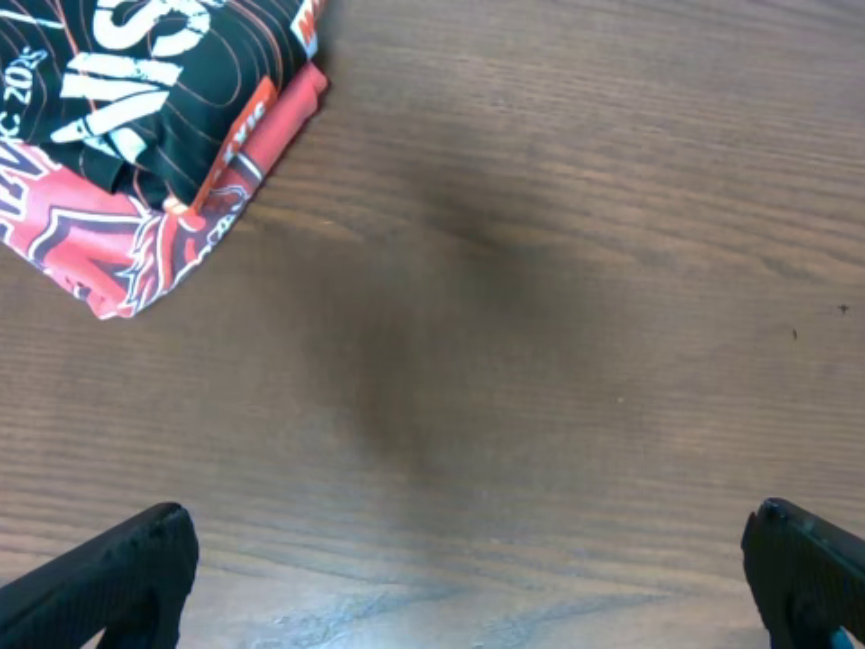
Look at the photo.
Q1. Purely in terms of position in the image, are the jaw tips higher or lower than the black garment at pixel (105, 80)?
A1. lower

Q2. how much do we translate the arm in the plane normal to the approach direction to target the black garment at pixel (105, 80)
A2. 17 cm left, 6 cm up

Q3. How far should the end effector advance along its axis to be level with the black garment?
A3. 21 cm

